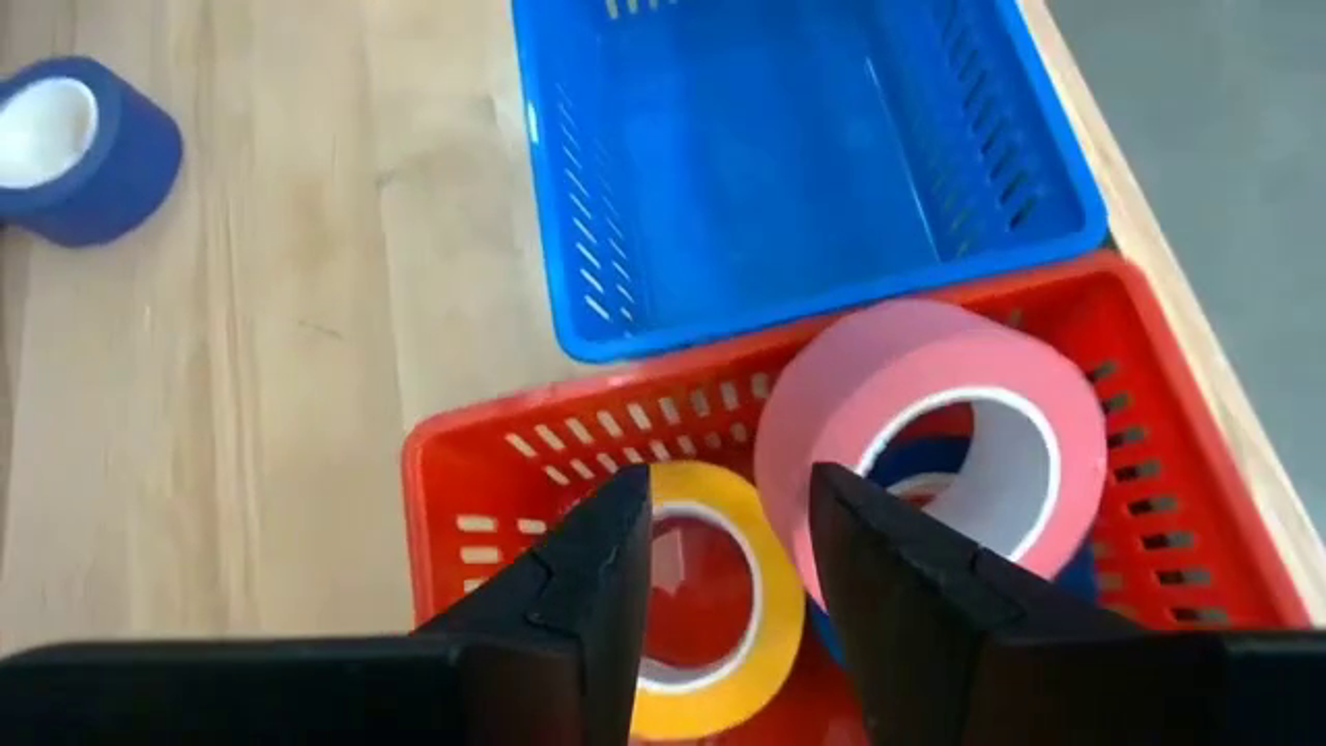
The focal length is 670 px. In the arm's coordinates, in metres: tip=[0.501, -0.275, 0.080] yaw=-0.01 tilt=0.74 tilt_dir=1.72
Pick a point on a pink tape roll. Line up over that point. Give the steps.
Pink tape roll: pixel (910, 405)
Spot straight below the gripper: (751, 527)
Gap right in the picture ≈ 0.033 m
Gap up in the picture ≈ 0.018 m
Picture right, in the arm's axes = (cos(yaw), sin(yaw)) = (cos(-0.01), sin(-0.01)) = (1.000, -0.010)
Picture up, in the arm's axes = (-sin(yaw), cos(yaw)) = (0.010, 1.000)
Move = gap right × picture right + gap up × picture up = 0.033 × (1.000, -0.010) + 0.018 × (0.010, 1.000) = (0.033, 0.018) m
Target = tip + move = (0.501, -0.275) + (0.033, 0.018) = (0.534, -0.257) m
Distance to move = √(0.033² + 0.018²) = 0.038 m
Lined up before the move (within 0.02 m)? 0.038 ≥ 0.02, so no
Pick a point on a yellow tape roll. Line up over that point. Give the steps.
Yellow tape roll: pixel (724, 620)
Spot straight below the gripper: (751, 527)
Gap right in the picture ≈ -0.009 m
Gap up in the picture ≈ -0.020 m
Picture right, in the arm's axes = (cos(yaw), sin(yaw)) = (cos(-0.01), sin(-0.01)) = (1.000, -0.010)
Picture up, in the arm's axes = (-sin(yaw), cos(yaw)) = (0.010, 1.000)
Move = gap right × picture right + gap up × picture up = -0.009 × (1.000, -0.010) + (-0.020) × (0.010, 1.000) = (-0.009, -0.020) m
Target = tip + move = (0.501, -0.275) + (-0.009, -0.020) = (0.492, -0.295) m
Distance to move = √((-0.009)² + (-0.020)²) = 0.022 m
Lined up before the move (within 0.02 m)? 0.022 ≥ 0.02, so no
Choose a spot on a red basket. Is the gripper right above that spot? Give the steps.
Red basket: pixel (467, 467)
Spot straight below the gripper: (751, 527)
Gap right in the picture ≈ -0.062 m
Gap up in the picture ≈ 0.012 m
Picture right, in the arm's axes = (cos(yaw), sin(yaw)) = (cos(-0.01), sin(-0.01)) = (1.000, -0.010)
Picture up, in the arm's axes = (-sin(yaw), cos(yaw)) = (0.010, 1.000)
Move = gap right × picture right + gap up × picture up = -0.062 × (1.000, -0.010) + 0.012 × (0.010, 1.000) = (-0.062, 0.013) m
Target = tip + move = (0.501, -0.275) + (-0.062, 0.013) = (0.439, -0.262) m
Distance to move = √((-0.062)² + 0.013²) = 0.063 m
Lined up (within 0.02 m)? 0.063 ≥ 0.02, so no
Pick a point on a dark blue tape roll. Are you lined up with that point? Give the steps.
Dark blue tape roll: pixel (75, 144)
Spot straight below the gripper: (751, 527)
Gap right in the picture ≈ -0.225 m
Gap up in the picture ≈ 0.133 m
Picture right, in the arm's axes = (cos(yaw), sin(yaw)) = (cos(-0.01), sin(-0.01)) = (1.000, -0.010)
Picture up, in the arm's axes = (-sin(yaw), cos(yaw)) = (0.010, 1.000)
Move = gap right × picture right + gap up × picture up = -0.225 × (1.000, -0.010) + 0.133 × (0.010, 1.000) = (-0.224, 0.135) m
Target = tip + move = (0.501, -0.275) + (-0.224, 0.135) = (0.277, -0.140) m
Distance to move = √((-0.224)² + 0.135²) = 0.262 m
Lined up (within 0.02 m)? 0.262 ≥ 0.02, so no
